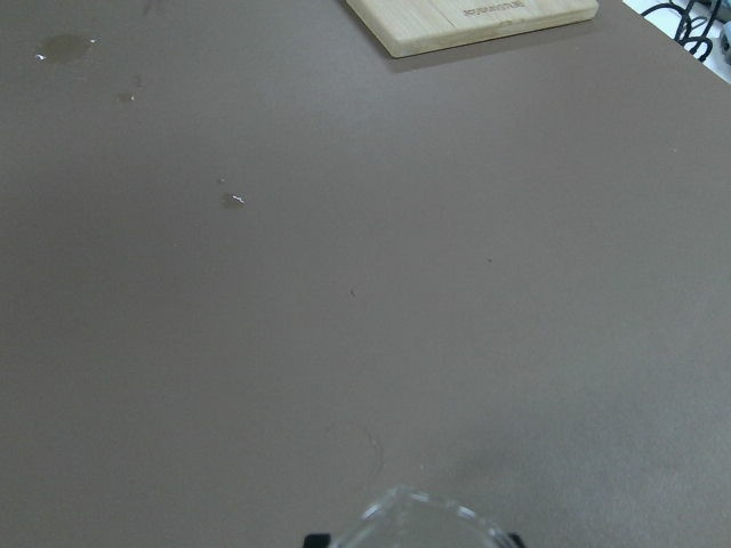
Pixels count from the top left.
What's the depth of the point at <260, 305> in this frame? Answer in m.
0.310

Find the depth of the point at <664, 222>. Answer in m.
0.386

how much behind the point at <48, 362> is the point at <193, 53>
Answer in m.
0.169

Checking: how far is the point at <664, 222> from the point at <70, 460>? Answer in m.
0.404

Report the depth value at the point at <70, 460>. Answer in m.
0.250

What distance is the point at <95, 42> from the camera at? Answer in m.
0.440

